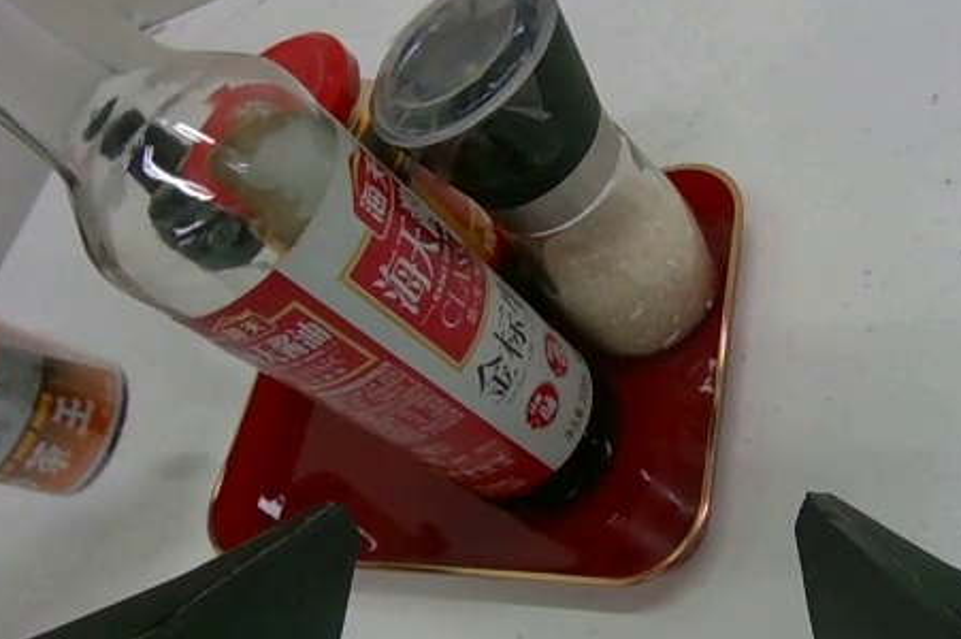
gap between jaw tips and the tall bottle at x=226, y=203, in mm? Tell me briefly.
Roughly 104 millimeters.
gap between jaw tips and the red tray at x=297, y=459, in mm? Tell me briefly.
Roughly 279 millimeters.
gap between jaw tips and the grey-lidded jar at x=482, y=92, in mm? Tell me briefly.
Roughly 124 millimeters.
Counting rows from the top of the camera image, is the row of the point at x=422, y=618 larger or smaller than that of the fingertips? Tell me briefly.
The row number is larger for the point at x=422, y=618.
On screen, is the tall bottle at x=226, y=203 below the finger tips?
No.
